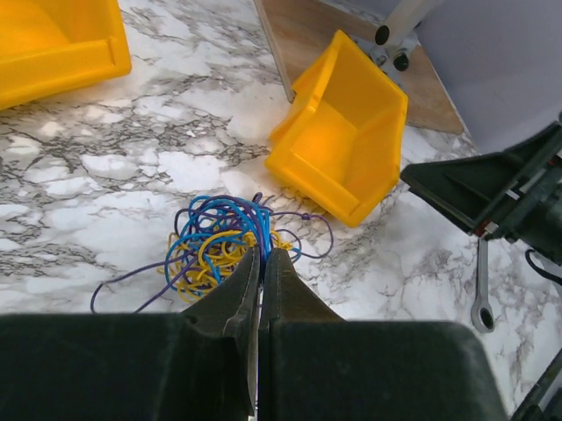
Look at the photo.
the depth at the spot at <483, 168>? 288 millimetres
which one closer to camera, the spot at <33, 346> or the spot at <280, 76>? the spot at <33, 346>
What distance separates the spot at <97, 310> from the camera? 225 millimetres
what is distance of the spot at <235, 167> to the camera 339 millimetres
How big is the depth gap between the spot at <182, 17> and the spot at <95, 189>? 129 millimetres
